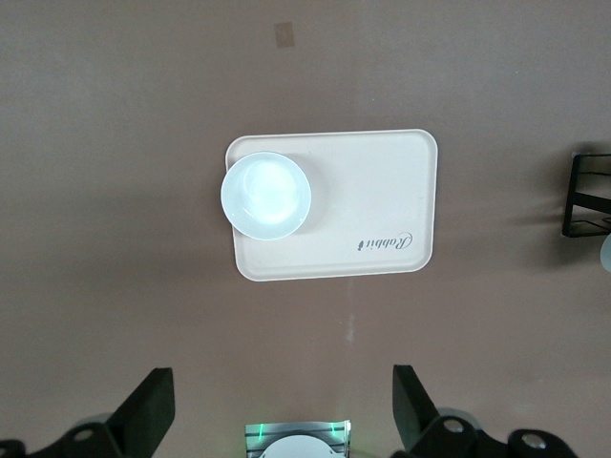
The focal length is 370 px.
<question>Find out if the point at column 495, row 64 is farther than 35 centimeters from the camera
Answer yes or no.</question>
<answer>Yes.</answer>
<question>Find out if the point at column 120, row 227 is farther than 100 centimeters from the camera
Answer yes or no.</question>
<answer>No.</answer>
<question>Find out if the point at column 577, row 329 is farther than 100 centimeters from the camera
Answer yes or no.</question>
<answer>No.</answer>
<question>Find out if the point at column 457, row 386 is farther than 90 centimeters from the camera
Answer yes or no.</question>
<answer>No.</answer>
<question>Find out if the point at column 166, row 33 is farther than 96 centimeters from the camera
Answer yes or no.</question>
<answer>No.</answer>
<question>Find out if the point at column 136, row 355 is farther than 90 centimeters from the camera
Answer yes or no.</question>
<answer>No.</answer>
